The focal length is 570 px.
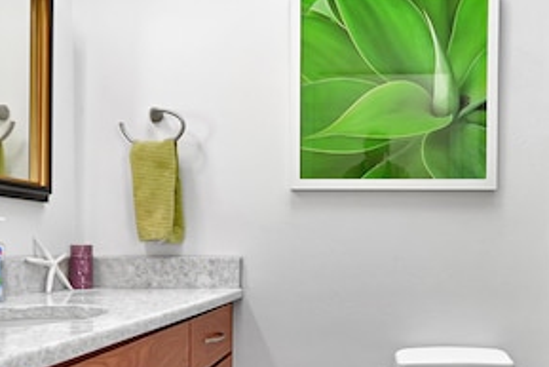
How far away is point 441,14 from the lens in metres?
1.86

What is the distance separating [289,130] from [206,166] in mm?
308

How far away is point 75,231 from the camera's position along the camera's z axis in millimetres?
2043

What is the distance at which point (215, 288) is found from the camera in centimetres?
189

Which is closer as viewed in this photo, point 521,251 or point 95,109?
point 521,251

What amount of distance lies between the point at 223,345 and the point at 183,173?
1.95 ft

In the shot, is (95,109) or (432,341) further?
(95,109)

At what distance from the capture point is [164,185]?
74.7 inches

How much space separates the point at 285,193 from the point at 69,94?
2.60ft

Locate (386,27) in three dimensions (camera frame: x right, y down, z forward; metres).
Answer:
(0.37, -0.50, 1.89)

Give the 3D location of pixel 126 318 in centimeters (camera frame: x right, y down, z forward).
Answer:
(-28, 26, 112)

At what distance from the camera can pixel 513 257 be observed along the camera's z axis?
1.75 m

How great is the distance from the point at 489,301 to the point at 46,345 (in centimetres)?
138

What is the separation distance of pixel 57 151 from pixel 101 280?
1.44ft

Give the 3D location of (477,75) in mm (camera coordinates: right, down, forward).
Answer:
(661, -348, 1818)

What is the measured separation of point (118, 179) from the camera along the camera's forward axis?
2.05 meters

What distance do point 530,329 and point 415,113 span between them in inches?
31.5

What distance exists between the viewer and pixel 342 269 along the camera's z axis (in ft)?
6.10

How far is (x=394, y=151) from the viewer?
1842 mm

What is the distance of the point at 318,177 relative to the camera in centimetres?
189
